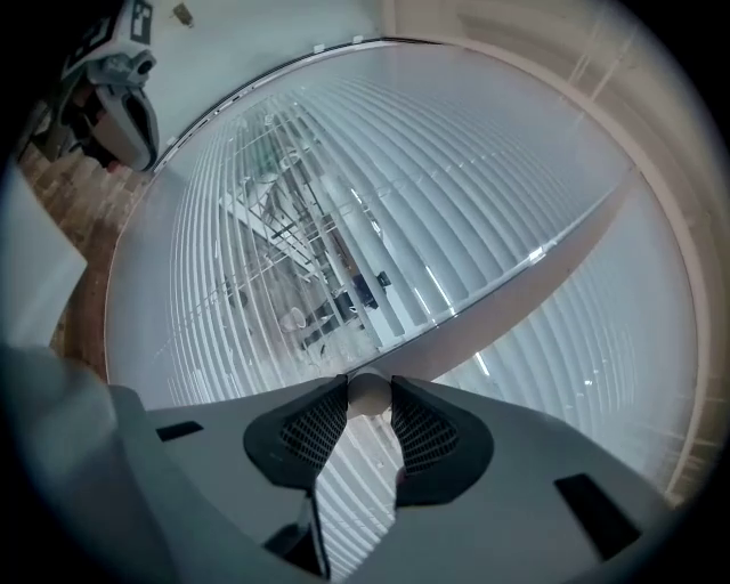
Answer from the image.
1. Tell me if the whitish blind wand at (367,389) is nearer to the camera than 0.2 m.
Yep.
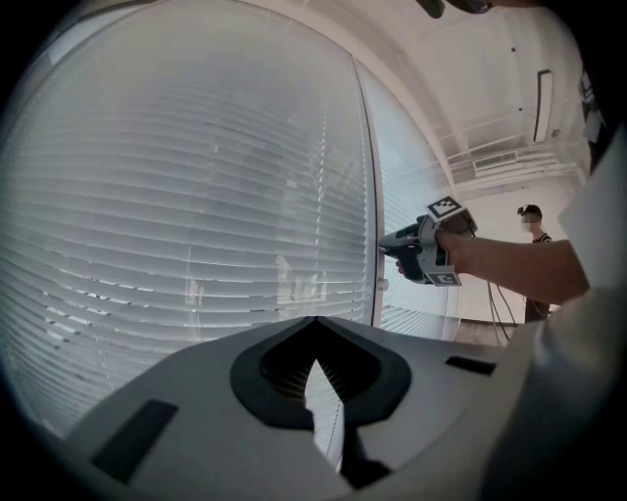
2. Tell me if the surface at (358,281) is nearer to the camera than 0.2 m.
Nope.
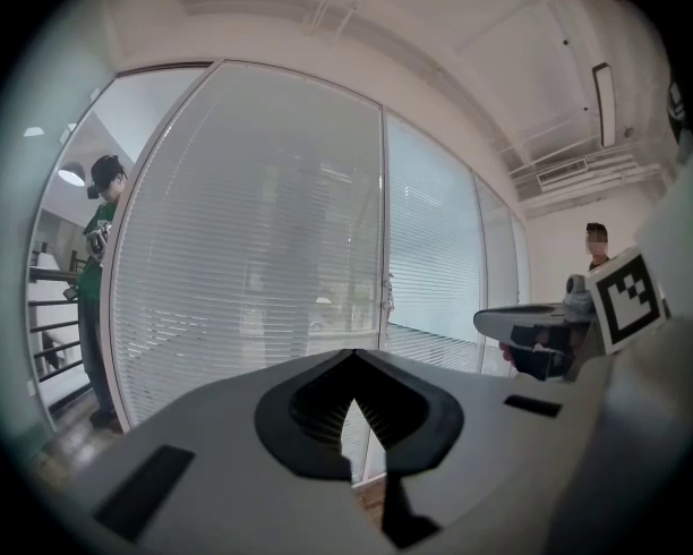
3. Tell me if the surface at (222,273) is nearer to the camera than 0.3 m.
Nope.
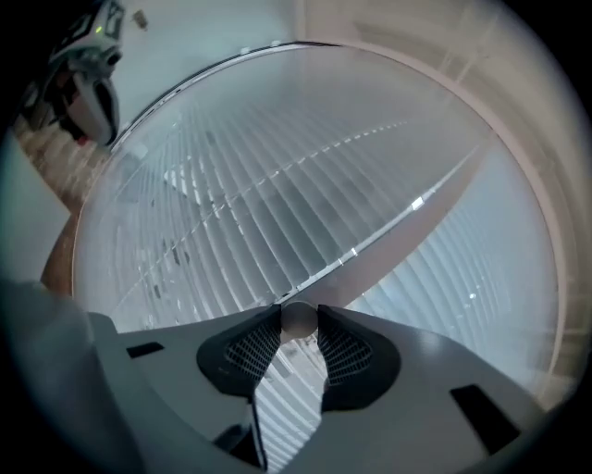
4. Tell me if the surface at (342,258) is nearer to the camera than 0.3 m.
Yep.
